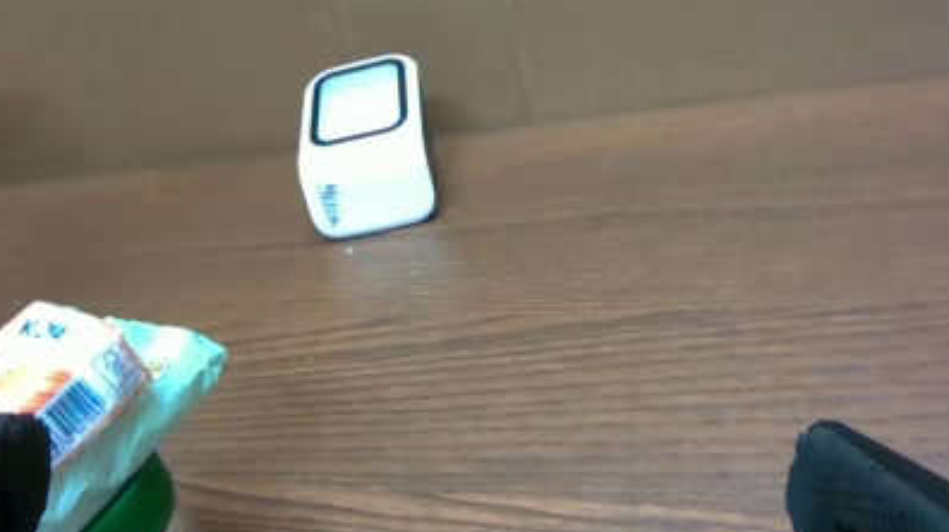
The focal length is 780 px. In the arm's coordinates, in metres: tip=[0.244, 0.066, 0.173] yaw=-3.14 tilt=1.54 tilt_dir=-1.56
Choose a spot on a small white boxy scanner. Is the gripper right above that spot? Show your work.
Small white boxy scanner: pixel (363, 161)
Where the gripper would land: below the picture
Gap right in the picture ≈ -0.081 m
Gap up in the picture ≈ 0.408 m
Picture right, in the arm's axes = (cos(yaw), sin(yaw)) = (cos(-3.14), sin(-3.14)) = (-1.000, -0.002)
Picture up, in the arm's axes = (-sin(yaw), cos(yaw)) = (0.002, -1.000)
Move = gap right × picture right + gap up × picture up = -0.081 × (-1.000, -0.002) + 0.408 × (0.002, -1.000) = (0.082, -0.408) m
Goal = tip + move = (0.244, 0.066) + (0.082, -0.408) = (0.326, -0.342) m
Length of the move = √(0.082² + (-0.408)²) = 0.416 m
Lined up (within 0.02 m)? 0.416 ≥ 0.02, so no
